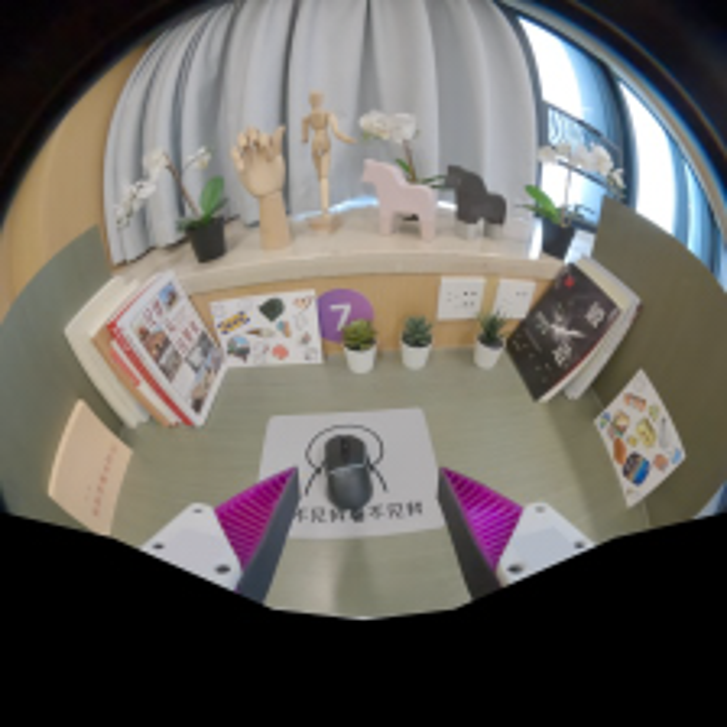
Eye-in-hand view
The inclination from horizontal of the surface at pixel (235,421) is 0°.
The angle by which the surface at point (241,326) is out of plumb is 9°.
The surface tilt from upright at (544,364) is 26°.
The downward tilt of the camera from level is 42°.
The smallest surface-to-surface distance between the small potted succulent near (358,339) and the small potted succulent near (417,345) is 5 cm.
